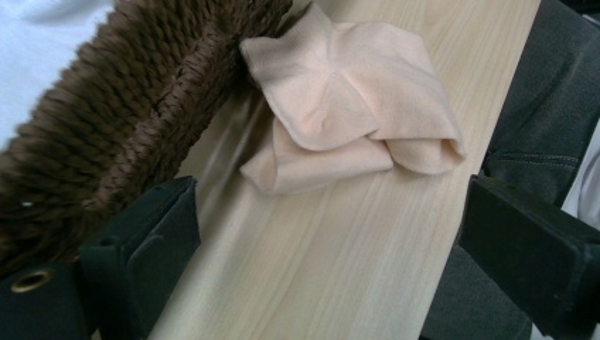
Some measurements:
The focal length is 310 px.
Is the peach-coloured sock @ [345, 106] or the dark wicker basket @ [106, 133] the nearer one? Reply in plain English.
In the comparison between the peach-coloured sock @ [345, 106] and the dark wicker basket @ [106, 133], the closer to the camera is the dark wicker basket.
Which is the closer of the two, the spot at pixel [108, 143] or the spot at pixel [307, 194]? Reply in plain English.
In this photo, of the spot at pixel [108, 143] and the spot at pixel [307, 194], the one closer to the camera is the spot at pixel [108, 143].
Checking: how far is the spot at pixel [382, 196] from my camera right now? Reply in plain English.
From the look of it, the spot at pixel [382, 196] is 18.6 cm from the camera.
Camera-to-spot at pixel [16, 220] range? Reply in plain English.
From the viewpoint of this photo, the spot at pixel [16, 220] is 7.1 cm away.
